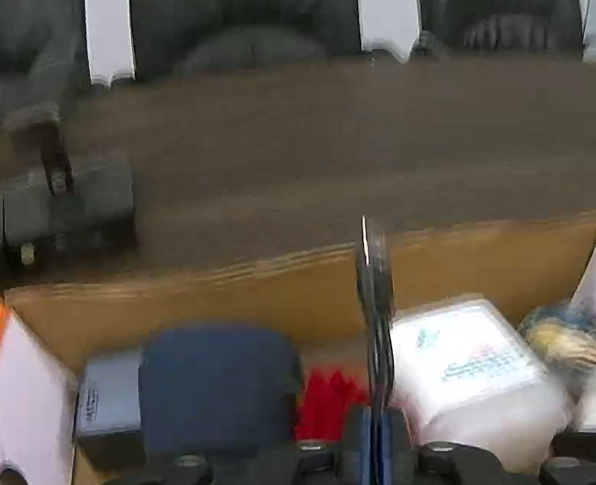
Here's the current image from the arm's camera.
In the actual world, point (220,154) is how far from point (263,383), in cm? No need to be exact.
approximately 33cm

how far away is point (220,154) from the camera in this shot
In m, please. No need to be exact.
approximately 0.52m

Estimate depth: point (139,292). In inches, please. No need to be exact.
approximately 10in

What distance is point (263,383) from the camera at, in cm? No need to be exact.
approximately 22cm

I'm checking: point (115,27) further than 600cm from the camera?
nope

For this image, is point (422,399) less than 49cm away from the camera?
yep

